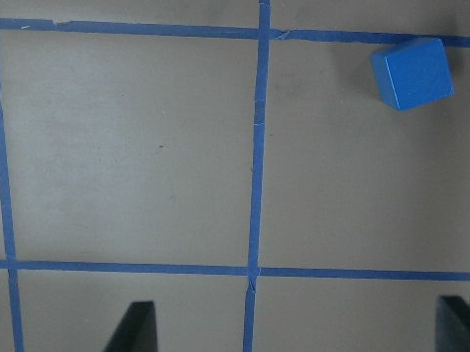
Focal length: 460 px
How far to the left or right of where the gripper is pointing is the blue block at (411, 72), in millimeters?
Just about 115 millimeters to the right.

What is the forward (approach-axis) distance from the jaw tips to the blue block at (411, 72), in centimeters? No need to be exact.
Roughly 23 centimeters ahead of the tips.

